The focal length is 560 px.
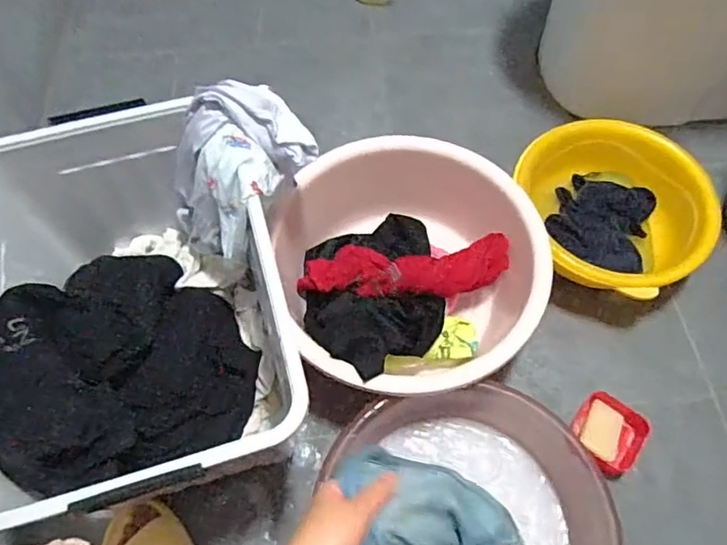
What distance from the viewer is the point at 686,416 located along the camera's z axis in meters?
0.789

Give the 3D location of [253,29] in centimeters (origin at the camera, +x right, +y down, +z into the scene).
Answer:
(-24.9, -55.2, 127.4)

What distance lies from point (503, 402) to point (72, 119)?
0.674 meters

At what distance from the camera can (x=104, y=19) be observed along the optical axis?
1.189 metres

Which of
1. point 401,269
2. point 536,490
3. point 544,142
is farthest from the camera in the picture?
point 544,142

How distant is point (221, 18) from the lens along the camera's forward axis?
1.273 m

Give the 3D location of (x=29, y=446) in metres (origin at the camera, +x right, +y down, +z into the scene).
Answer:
(-0.339, 0.177, 0.570)

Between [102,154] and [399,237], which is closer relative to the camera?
[102,154]

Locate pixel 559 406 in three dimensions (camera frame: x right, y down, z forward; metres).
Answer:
(0.284, 0.194, 0.812)

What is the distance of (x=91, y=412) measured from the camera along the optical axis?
2.115 ft

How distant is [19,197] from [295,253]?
1.207 feet

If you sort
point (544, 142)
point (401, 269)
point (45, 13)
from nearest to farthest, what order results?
point (401, 269) < point (544, 142) < point (45, 13)

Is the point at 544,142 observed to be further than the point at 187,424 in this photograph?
Yes

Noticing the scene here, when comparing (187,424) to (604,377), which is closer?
(187,424)

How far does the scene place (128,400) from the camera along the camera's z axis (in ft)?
2.252

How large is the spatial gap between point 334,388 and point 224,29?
888 millimetres

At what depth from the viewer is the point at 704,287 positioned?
2.872 ft

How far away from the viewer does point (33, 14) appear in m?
1.056

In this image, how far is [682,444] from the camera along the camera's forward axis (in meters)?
0.775

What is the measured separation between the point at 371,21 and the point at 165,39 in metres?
0.455

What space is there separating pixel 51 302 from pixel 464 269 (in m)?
0.531

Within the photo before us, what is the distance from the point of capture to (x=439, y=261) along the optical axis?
2.648 feet

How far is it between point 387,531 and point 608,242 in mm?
652
